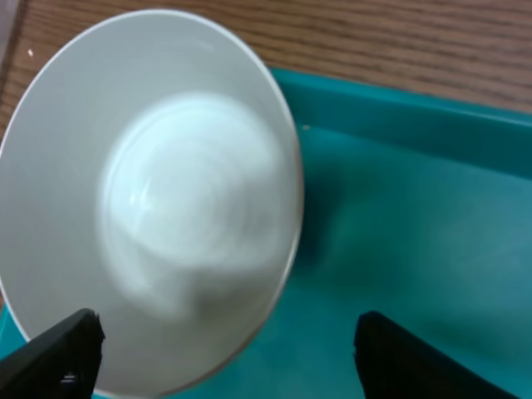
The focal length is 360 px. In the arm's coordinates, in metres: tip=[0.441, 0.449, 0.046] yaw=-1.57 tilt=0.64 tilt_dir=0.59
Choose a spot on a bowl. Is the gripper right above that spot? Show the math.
Bowl: pixel (147, 195)
Where the gripper would land: (233, 325)
Error right in the image ≈ -0.057 m
Error up in the image ≈ 0.042 m
Image right, in the arm's axes = (cos(yaw), sin(yaw)) = (cos(-1.57), sin(-1.57)) = (0.001, -1.000)
Image up, in the arm's axes = (-sin(yaw), cos(yaw)) = (1.000, 0.001)
Move = error right * image right + error up * image up = -0.057 * (0.001, -1.000) + 0.042 * (1.000, 0.001) = (0.042, 0.057) m
New position = tip + move = (0.441, 0.449) + (0.042, 0.057) = (0.483, 0.506) m
Length of the move = sqrt(0.042^2 + 0.057^2) = 0.071 m
Lined up (within 0.02 m)? 0.071 >= 0.02, so no
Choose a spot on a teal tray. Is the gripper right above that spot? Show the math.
Teal tray: pixel (443, 239)
Where the gripper would land: (233, 325)
Error right in the image ≈ 0.058 m
Error up in the image ≈ 0.024 m
Image right, in the arm's axes = (cos(yaw), sin(yaw)) = (cos(-1.57), sin(-1.57)) = (0.001, -1.000)
Image up, in the arm's axes = (-sin(yaw), cos(yaw)) = (1.000, 0.001)
Move = error right * image right + error up * image up = 0.058 * (0.001, -1.000) + 0.024 * (1.000, 0.001) = (0.024, -0.058) m
New position = tip + move = (0.441, 0.449) + (0.024, -0.058) = (0.465, 0.391) m
Length of the move = sqrt(0.024^2 + (-0.058)^2) = 0.063 m
Lined up (within 0.02 m)? 0.063 >= 0.02, so no
